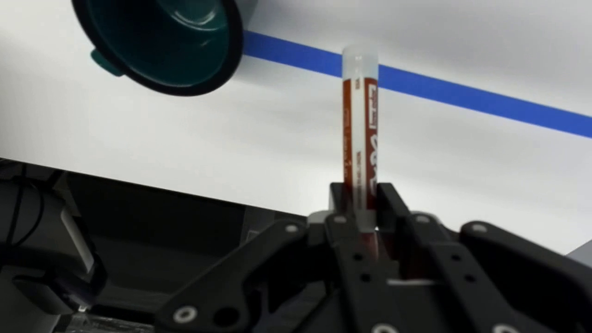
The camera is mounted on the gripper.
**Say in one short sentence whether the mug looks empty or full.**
The mug looks empty.

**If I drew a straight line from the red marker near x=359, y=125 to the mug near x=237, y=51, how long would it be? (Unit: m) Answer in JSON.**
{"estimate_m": 0.106}

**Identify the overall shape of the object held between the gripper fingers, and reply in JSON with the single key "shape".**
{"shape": "cylinder"}

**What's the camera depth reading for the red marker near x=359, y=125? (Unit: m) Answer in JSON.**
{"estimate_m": 0.159}

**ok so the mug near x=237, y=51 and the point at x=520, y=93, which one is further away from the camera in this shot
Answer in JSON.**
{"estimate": "point at x=520, y=93"}

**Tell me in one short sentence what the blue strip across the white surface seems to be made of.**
The blue strip seems to be made of adhesive tape.

